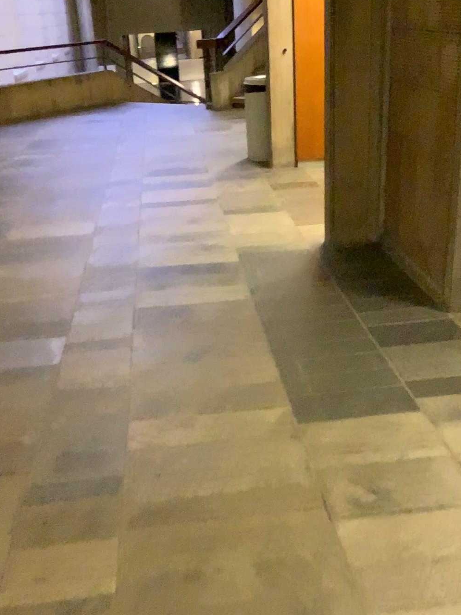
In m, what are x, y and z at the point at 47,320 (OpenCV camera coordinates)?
(-0.89, 0.06, 3.60)

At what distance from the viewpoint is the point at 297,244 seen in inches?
179

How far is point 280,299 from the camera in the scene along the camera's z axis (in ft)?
12.2

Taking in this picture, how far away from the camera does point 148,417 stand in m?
2.69

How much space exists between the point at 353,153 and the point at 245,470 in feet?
8.05

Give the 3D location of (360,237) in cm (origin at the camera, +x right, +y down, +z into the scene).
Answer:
(78, -42, 443)

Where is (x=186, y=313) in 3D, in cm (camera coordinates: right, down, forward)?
(-21, 3, 360)

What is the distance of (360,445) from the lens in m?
2.46

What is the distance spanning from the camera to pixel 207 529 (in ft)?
6.88

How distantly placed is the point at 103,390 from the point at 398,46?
234 cm

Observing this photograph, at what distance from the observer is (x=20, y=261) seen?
4.48 metres

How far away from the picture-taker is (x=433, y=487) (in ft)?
7.28

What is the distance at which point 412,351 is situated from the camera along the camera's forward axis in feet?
10.2

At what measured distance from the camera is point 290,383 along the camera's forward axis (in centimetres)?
288

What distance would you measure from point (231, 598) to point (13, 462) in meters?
0.99

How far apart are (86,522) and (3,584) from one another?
0.98ft
